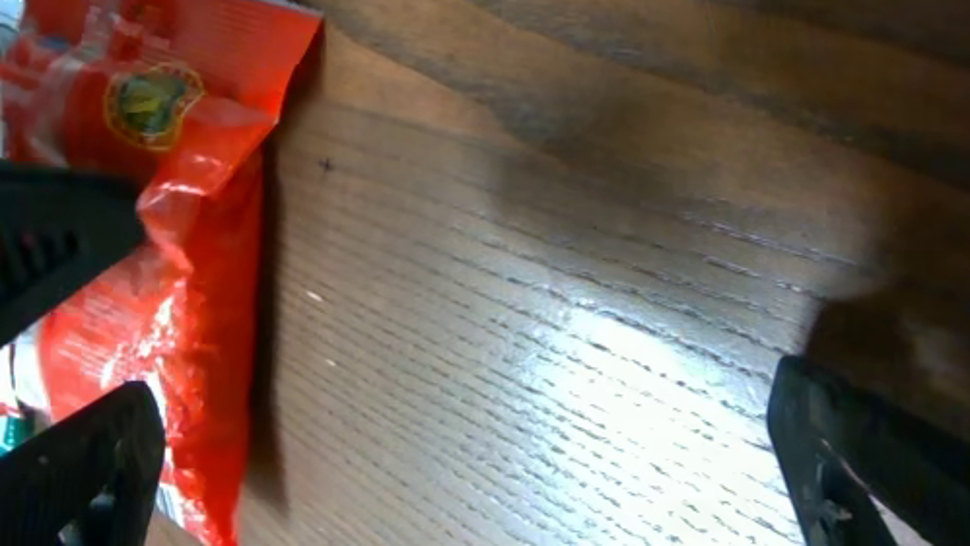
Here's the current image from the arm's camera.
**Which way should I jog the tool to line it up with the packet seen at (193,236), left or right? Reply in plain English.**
To grasp the packet seen at (193,236), the jaws have to slide left.

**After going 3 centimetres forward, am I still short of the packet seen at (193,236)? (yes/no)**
Yes.

